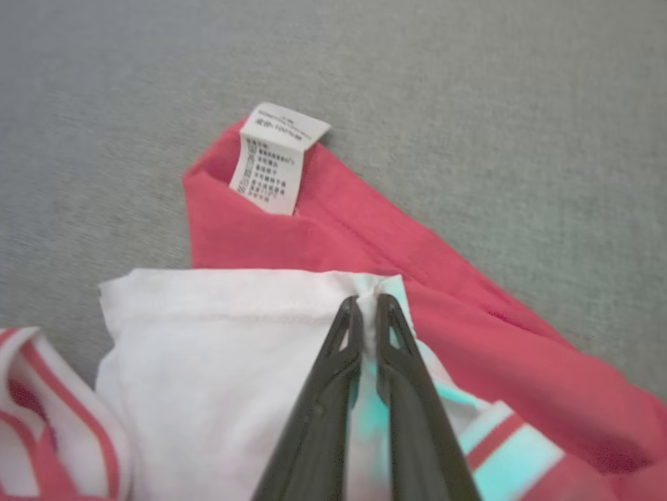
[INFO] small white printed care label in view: true
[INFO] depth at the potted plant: not visible
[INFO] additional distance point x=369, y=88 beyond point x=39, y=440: 2.4 inches
